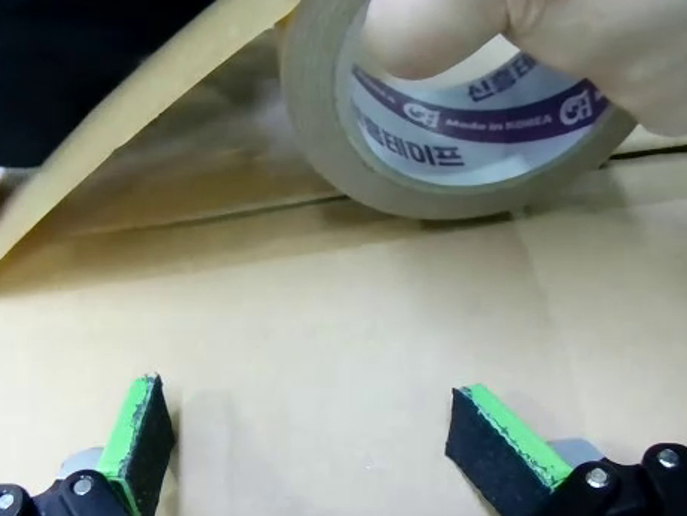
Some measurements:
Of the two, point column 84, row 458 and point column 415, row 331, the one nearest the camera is point column 84, row 458.
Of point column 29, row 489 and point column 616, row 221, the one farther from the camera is point column 616, row 221.
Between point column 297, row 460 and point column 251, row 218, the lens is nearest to point column 297, row 460.
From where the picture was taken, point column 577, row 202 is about eighteen centimetres away.
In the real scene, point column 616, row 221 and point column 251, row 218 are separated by thirteen centimetres, point to point.
